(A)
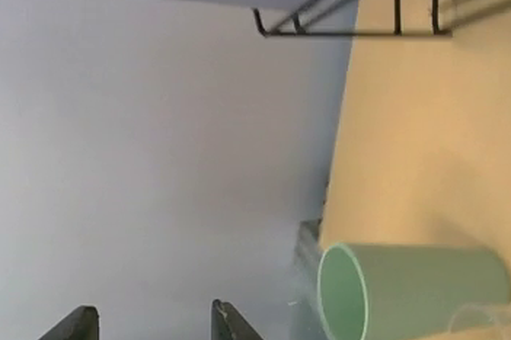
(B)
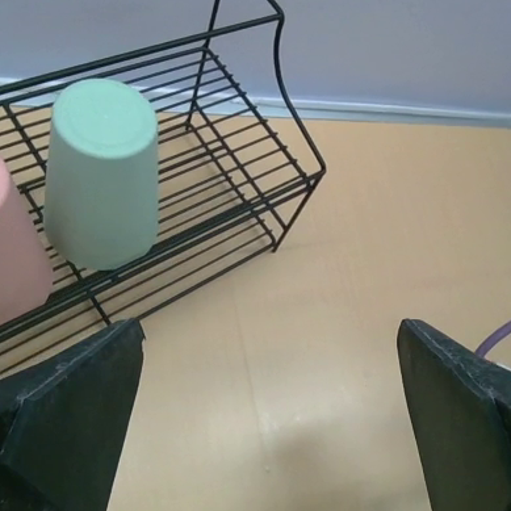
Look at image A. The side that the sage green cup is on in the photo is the right.
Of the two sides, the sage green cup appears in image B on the left.
